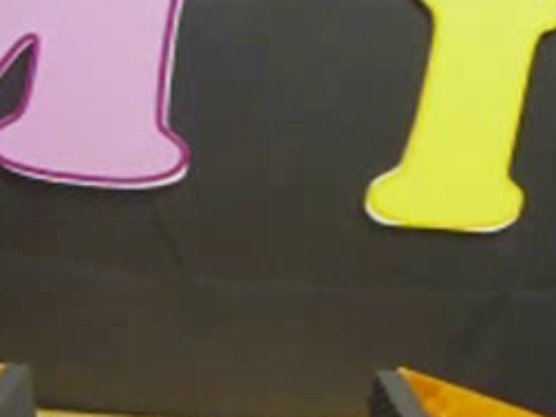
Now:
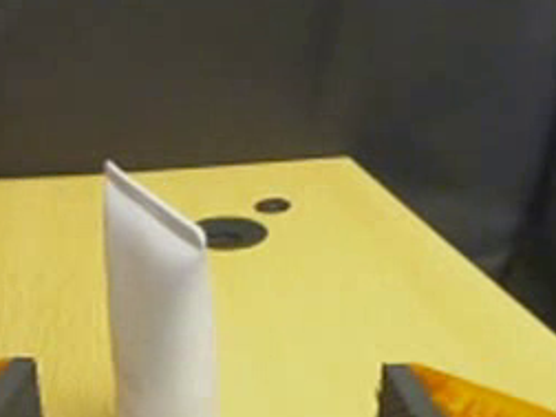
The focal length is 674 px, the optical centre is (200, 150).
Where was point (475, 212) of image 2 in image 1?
out of view
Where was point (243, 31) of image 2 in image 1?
[418, 340]
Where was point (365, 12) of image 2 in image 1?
[510, 324]
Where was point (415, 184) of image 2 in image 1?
out of view
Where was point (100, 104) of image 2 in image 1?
[295, 390]
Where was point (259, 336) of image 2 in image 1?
out of view
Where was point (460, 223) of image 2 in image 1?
out of view
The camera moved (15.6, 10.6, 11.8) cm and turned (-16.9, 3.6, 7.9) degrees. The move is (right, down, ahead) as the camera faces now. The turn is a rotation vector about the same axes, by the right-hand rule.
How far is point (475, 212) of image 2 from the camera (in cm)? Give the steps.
Same point in image 1: out of view, so can't triangulate
Depth by eye ≈ 70.8 cm
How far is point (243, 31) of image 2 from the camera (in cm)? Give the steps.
Same point in image 1: (418, 340)
Lens distortion: too large to triangulate
Depth by eye ≈ 53.9 cm
